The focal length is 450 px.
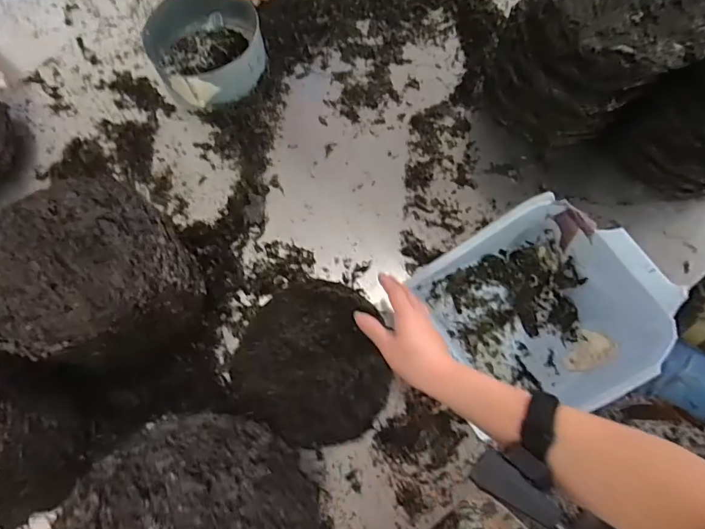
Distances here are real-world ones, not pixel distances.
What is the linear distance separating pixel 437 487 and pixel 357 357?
0.191 meters

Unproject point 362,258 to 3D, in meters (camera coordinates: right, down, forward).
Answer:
(0.013, -0.012, 0.686)

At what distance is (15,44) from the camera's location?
0.793 m

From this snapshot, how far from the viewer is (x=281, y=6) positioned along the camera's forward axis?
823mm

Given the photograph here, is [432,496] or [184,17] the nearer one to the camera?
[432,496]

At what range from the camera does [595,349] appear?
642 millimetres

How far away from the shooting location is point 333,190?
72.3 centimetres

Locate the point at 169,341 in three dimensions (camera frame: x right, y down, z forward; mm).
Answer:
(-235, 97, 579)

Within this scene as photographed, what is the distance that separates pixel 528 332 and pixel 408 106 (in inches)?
16.26

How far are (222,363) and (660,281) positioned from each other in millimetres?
551

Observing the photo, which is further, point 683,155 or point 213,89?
point 213,89

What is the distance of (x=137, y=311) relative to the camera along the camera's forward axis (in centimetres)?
47.7

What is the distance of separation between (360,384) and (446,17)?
0.681 meters

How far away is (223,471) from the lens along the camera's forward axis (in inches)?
18.30

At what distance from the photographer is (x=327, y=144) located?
743 millimetres

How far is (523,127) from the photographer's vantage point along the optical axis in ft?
2.321

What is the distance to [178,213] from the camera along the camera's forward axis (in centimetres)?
70.8

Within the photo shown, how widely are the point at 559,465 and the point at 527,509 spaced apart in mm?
43

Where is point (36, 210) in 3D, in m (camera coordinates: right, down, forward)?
(-0.358, -0.062, 0.495)

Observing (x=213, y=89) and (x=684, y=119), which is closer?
(x=684, y=119)

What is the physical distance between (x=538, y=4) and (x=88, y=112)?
0.731 metres
